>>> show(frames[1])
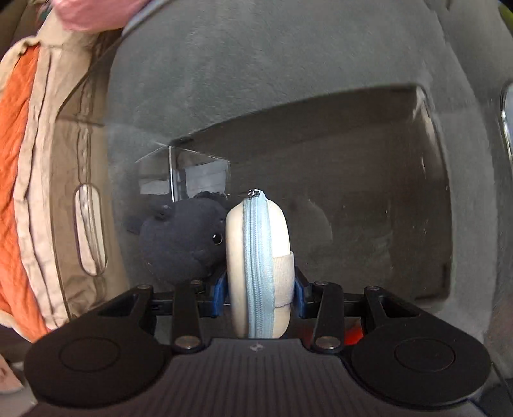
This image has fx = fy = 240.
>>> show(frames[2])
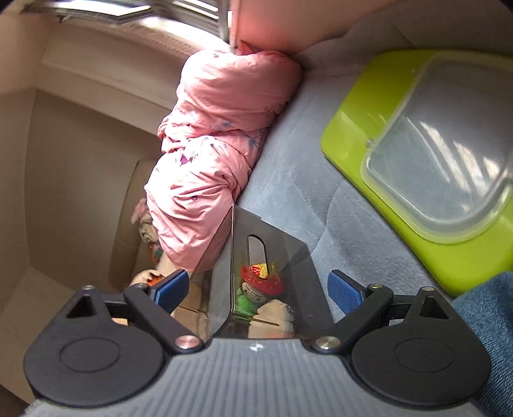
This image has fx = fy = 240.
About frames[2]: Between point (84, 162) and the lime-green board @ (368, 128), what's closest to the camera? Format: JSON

{"result": "lime-green board @ (368, 128)"}

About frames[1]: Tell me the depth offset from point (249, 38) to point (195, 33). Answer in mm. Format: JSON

{"result_mm": 33}

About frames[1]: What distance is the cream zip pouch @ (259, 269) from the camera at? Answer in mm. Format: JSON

{"result_mm": 102}

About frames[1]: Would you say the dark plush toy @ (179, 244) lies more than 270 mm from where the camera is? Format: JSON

{"result": false}

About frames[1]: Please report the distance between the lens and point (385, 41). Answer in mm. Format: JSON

{"result_mm": 151}

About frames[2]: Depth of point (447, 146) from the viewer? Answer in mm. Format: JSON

{"result_mm": 166}

